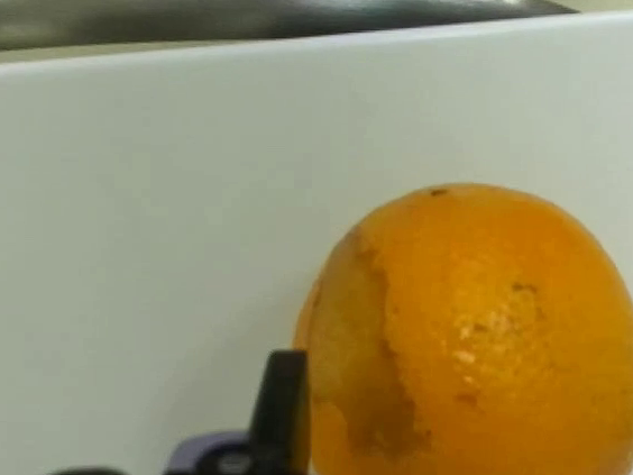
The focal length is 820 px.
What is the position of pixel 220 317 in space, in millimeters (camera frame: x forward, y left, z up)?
(244, 28, -24)

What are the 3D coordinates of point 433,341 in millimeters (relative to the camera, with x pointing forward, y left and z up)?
(159, -23, -21)

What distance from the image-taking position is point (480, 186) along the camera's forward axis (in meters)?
0.188

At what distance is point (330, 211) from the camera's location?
0.782 feet

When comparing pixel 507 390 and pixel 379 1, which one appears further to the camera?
pixel 379 1

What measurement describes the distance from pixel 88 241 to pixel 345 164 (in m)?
0.078

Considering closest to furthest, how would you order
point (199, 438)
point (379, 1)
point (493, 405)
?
point (493, 405) → point (199, 438) → point (379, 1)

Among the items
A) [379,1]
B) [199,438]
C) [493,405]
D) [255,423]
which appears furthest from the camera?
[379,1]

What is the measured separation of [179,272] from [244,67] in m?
0.061

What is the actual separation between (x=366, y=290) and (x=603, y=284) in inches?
1.99

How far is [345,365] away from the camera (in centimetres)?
17.0

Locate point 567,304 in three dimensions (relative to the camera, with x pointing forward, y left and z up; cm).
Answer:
(16.3, -5.1, -1.4)

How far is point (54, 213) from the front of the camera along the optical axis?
24.4 cm

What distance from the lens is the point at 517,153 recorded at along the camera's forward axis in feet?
0.764

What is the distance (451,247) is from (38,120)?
0.437 ft

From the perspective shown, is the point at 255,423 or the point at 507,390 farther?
the point at 507,390

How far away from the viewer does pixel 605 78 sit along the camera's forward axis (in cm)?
22.9

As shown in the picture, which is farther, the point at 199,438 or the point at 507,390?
the point at 199,438

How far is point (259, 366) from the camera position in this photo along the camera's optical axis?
0.803ft

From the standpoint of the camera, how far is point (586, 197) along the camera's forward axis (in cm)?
23.3

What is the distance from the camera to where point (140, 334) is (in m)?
0.246

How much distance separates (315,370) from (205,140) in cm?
8.8
